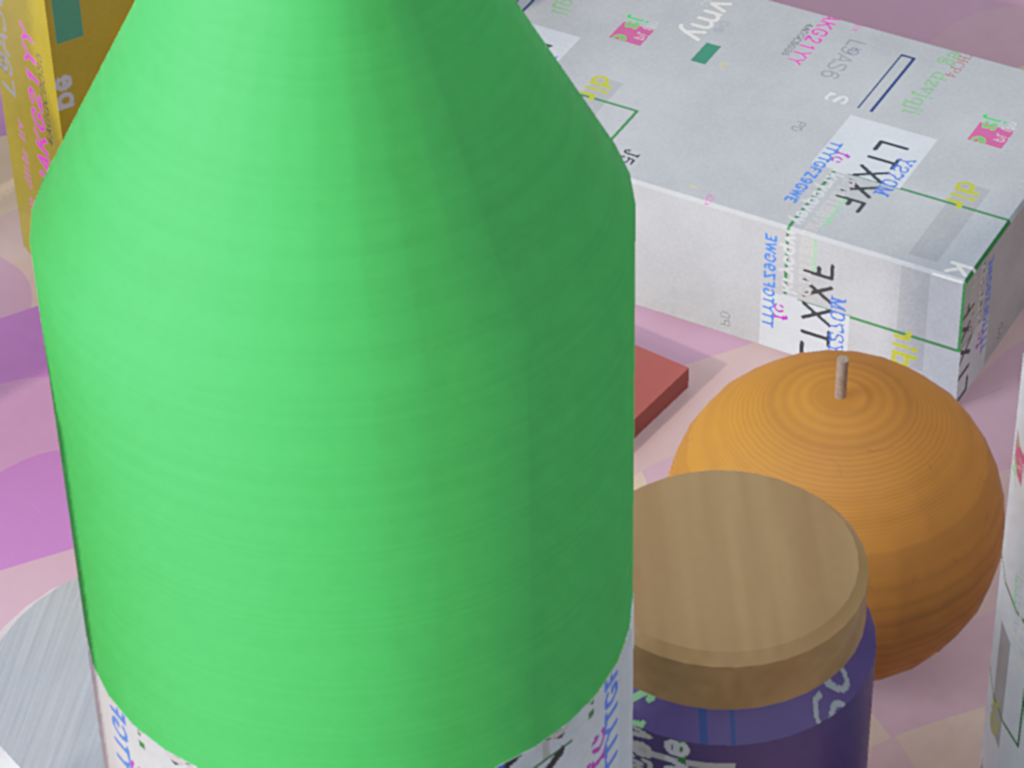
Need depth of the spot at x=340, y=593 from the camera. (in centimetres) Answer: 45 cm
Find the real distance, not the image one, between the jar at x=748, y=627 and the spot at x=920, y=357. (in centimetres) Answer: 21 cm
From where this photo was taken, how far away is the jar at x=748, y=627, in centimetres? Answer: 59 cm
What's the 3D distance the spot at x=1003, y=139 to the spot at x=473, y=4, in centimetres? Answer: 40 cm
